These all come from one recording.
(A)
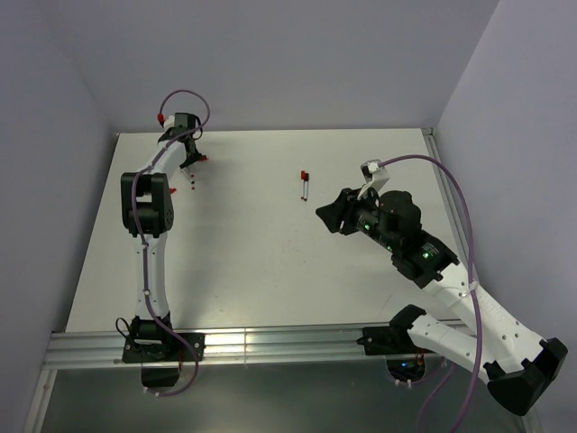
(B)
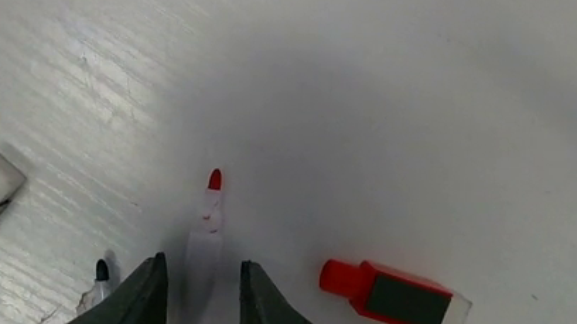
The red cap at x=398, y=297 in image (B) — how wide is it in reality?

1.4 centimetres

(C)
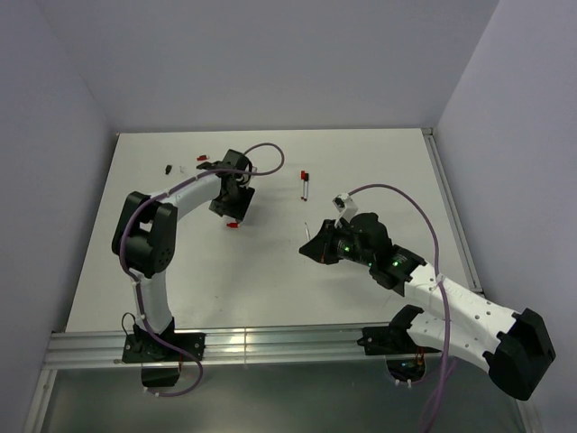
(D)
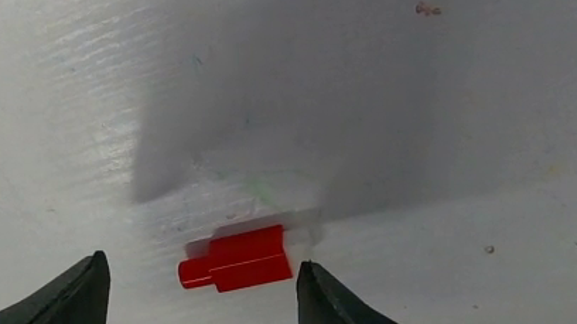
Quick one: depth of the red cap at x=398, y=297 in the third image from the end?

14.7 centimetres

